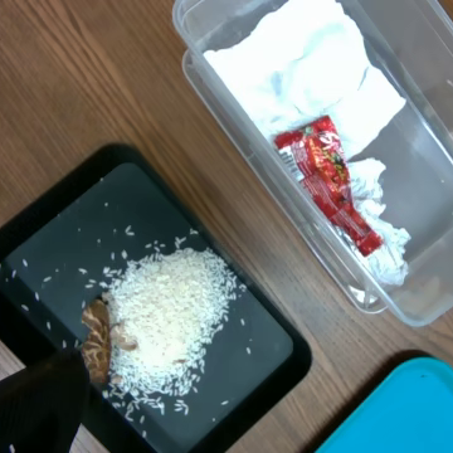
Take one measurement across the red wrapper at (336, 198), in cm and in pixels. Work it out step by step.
True span ≈ 13.1 cm
Edges: (302, 129), (365, 256)
Span in the image = √((365 − 302)² + (256 − 129)²) = 142 px
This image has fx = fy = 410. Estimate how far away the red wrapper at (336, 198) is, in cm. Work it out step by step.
Depth = focal length × true span ÷ span in the image = 410 × 13.1 ÷ 142 = 37.8 cm
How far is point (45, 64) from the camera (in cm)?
37.7
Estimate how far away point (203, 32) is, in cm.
37.2
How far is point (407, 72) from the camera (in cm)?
42.2
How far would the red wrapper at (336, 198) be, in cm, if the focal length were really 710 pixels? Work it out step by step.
Depth = focal length × true span ÷ span in the image = 710 × 13.1 ÷ 142 = 65.5 cm
